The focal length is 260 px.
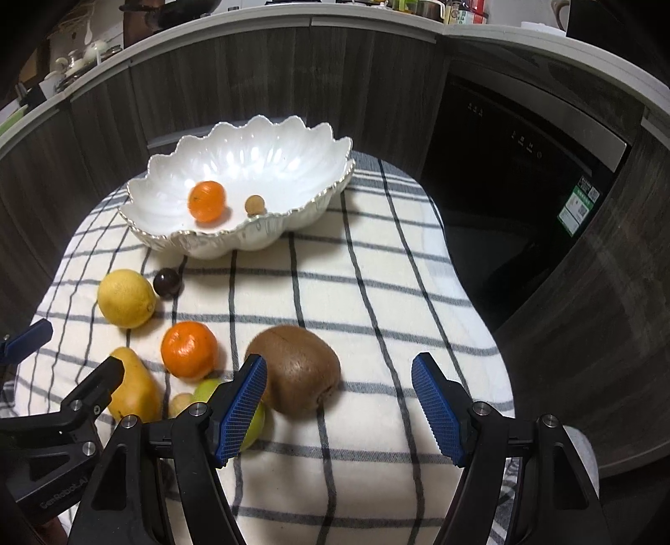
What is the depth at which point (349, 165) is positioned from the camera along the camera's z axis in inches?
9.61

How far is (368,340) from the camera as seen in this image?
0.205m

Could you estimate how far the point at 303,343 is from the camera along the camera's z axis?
0.151 m

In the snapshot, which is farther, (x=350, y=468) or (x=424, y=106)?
(x=424, y=106)

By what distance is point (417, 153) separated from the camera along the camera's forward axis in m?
0.781

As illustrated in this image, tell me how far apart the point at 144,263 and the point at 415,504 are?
35.0 centimetres

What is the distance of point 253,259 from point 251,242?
4.9cm

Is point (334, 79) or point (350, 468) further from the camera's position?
point (334, 79)

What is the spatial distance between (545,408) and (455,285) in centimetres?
30.8

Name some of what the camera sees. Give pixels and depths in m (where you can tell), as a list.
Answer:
- small tan fruit (255, 206): 0.263 m
- mango (134, 387): 0.128 m
- lemon (125, 299): 0.161 m
- black appliance (515, 201): 0.385 m
- green apple (209, 387)
- white scalloped bowl (292, 221): 0.216 m

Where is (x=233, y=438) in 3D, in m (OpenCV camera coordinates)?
(-0.035, 0.049, 0.070)

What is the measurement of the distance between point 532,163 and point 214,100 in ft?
2.780

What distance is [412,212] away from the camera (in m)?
0.314

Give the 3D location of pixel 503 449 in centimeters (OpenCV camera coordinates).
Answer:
(4.6, 4.5, 5.2)

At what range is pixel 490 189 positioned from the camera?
1.508ft

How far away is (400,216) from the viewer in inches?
12.04

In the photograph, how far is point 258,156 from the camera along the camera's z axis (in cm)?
34.6

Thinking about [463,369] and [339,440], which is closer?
[339,440]
